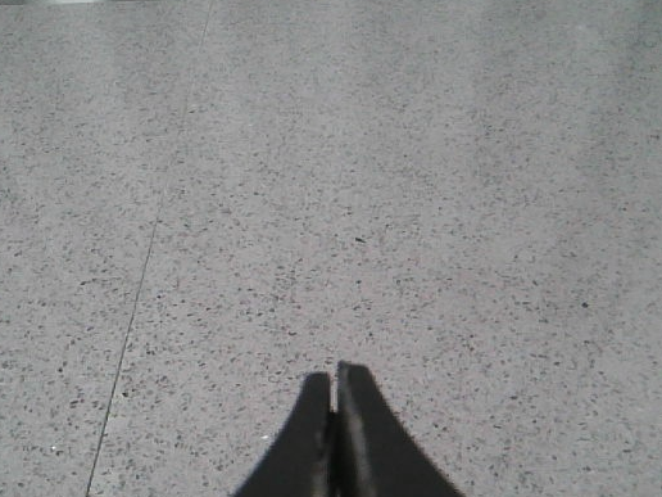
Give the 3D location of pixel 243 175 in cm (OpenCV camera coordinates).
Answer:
(-5.8, -4.8, 41.8)

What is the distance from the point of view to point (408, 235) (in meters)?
0.373

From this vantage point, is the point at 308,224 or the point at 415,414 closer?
the point at 415,414

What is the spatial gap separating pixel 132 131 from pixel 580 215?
1.014ft

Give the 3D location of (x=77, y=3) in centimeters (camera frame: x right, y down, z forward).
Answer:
(-24.8, -24.0, 62.0)

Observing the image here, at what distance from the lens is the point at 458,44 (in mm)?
545

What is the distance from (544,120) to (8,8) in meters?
0.512

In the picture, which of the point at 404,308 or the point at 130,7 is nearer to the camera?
the point at 404,308

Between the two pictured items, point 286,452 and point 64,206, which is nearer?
point 286,452

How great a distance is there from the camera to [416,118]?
0.463 m

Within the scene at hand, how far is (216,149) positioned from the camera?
17.27 inches

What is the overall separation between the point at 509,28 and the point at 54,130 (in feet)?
1.282

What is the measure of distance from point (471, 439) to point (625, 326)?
107 millimetres

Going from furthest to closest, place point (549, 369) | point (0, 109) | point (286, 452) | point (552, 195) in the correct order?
point (0, 109) → point (552, 195) → point (549, 369) → point (286, 452)

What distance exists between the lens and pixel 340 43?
55.3cm

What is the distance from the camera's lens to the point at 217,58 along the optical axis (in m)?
0.535

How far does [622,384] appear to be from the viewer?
29.7cm

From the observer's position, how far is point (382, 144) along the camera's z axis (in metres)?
0.440

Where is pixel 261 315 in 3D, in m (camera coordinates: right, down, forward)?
(-0.037, 0.035, 0.330)

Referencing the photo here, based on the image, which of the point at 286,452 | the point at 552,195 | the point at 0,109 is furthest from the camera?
the point at 0,109

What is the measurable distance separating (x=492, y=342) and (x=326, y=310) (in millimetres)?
85

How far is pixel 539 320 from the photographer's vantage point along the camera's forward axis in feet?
1.065

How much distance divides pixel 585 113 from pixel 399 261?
8.23 inches
